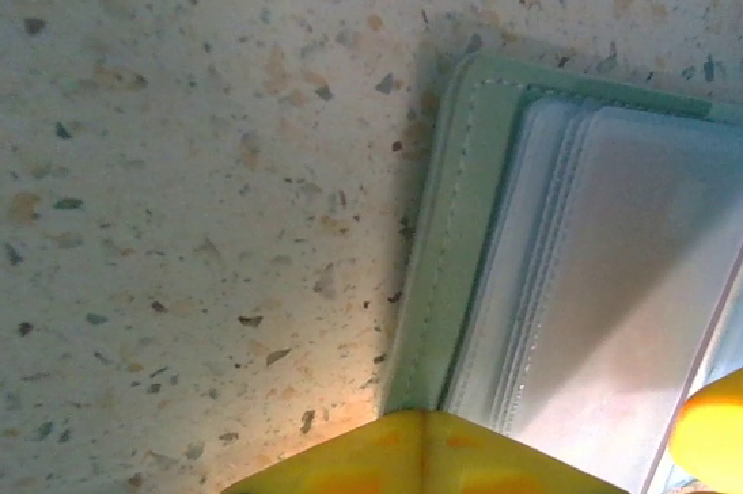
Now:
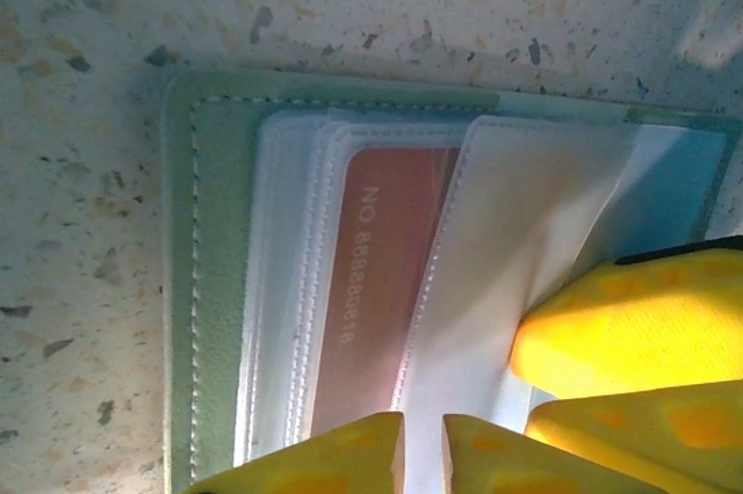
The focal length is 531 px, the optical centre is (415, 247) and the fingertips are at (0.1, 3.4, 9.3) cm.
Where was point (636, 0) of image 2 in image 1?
out of view
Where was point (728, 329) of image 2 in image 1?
out of view
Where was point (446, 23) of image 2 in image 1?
[630, 44]
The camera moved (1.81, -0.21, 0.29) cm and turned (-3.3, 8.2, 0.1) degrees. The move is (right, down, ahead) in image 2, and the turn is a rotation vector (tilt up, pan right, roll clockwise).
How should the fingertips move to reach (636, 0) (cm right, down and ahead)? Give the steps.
In image 1: out of view, so can't triangulate
Depth: about 11.3 cm
Right of the camera = (x - centre x) * depth / focal length = (636 - 415) * 11.3 / 531 = 4.7 cm
Down from the camera = (y - centre y) * depth / focal length = (0 - 247) * 11.3 / 531 = -5.3 cm
From the fingertips = (right, down, depth) - fingertips = (4.7, -5.3, 11.3) - (0.1, 3.4, 9.3) = (4.6, -8.7, 2.0) cm
Between the fingers? no
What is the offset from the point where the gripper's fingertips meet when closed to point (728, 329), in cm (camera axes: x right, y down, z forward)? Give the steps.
In image 1: out of view, so can't triangulate
Depth: about 11.9 cm
Right of the camera = (x - centre x) * depth / focal length = (728 - 415) * 11.9 / 531 = 7.0 cm
Down from the camera = (y - centre y) * depth / focal length = (329 - 247) * 11.9 / 531 = 1.8 cm
From the fingertips = (right, down, depth) - fingertips = (7.0, 1.8, 11.9) - (0.1, 3.4, 9.3) = (6.9, -1.6, 2.6) cm
Between the fingers? no
